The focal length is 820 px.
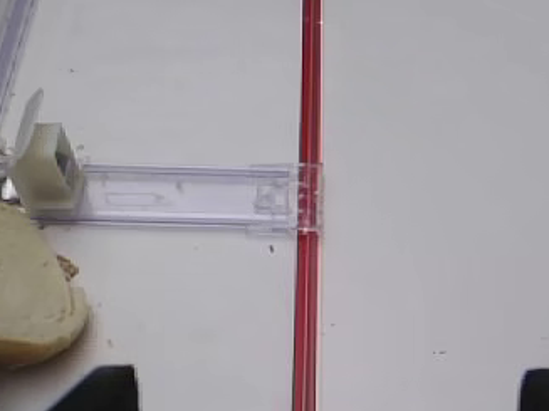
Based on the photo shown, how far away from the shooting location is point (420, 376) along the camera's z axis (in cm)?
35.0

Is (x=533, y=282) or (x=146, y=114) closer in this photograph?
(x=533, y=282)

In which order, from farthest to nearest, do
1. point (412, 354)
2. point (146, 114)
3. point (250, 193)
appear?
point (146, 114), point (250, 193), point (412, 354)

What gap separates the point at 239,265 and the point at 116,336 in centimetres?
6.2

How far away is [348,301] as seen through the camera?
1.217ft

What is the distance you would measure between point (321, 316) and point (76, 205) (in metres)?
0.128

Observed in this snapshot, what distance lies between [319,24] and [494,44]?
0.331ft

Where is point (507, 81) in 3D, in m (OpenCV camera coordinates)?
(0.129, -0.069, 0.447)

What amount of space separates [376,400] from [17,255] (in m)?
0.166

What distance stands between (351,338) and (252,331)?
4.4cm

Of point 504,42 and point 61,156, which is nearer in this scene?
point 61,156

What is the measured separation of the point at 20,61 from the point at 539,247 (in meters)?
0.289

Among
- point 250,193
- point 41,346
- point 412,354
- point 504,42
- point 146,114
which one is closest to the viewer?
point 41,346

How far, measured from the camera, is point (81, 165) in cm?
41.5

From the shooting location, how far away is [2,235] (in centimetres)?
36.7

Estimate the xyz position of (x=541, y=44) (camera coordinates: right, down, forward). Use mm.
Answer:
(153, -93, 462)

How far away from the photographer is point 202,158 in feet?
1.370

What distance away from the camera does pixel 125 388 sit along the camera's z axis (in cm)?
11.2

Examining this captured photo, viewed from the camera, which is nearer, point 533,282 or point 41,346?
point 41,346

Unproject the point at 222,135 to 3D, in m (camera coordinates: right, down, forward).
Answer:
(-0.027, -0.036, 0.426)

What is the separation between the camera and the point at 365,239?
0.389 meters

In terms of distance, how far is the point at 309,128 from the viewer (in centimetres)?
42.8

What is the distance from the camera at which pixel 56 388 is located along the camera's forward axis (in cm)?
34.9
